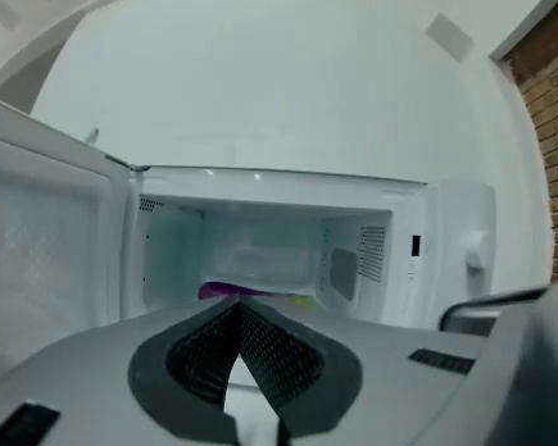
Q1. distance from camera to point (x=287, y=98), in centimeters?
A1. It's 53.7 centimeters away.

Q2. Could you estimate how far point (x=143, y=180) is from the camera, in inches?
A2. About 6.7 inches from the camera.

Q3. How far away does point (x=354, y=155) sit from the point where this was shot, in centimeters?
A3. 54.4 centimeters.

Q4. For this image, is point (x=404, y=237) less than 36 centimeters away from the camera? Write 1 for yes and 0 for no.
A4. 1

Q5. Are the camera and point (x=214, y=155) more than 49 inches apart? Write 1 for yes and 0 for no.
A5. 0

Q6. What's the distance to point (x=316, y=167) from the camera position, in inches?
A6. About 20.7 inches.

